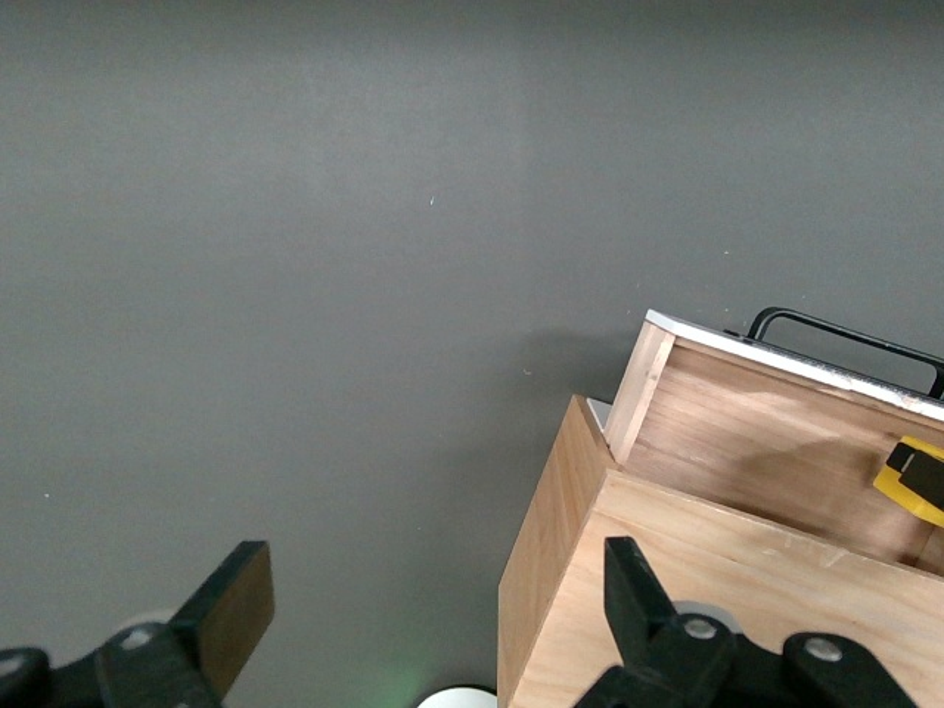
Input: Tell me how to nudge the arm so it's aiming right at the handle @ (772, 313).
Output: 25.4 cm to the right and 7.4 cm up.
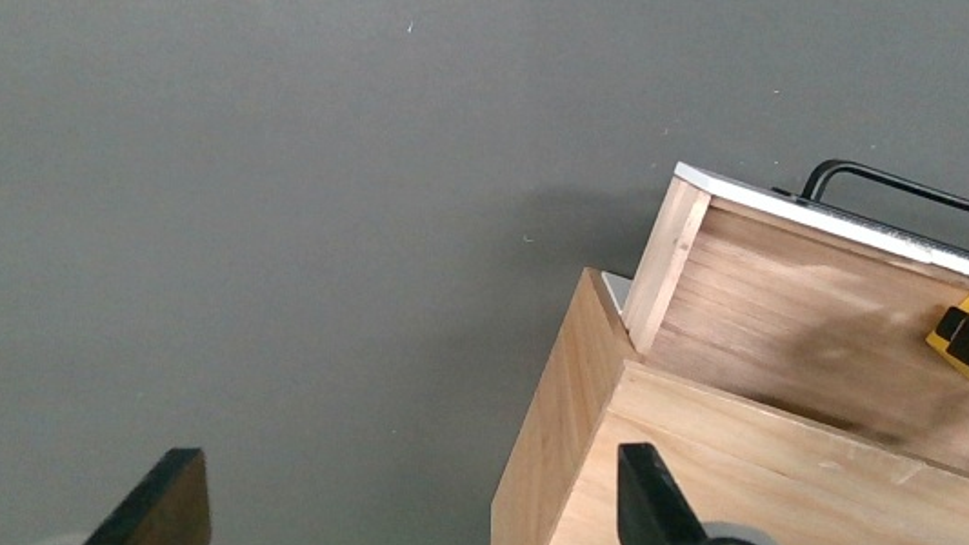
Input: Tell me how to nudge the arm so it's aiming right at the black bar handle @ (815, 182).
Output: 24.1 cm to the right and 6.4 cm up.
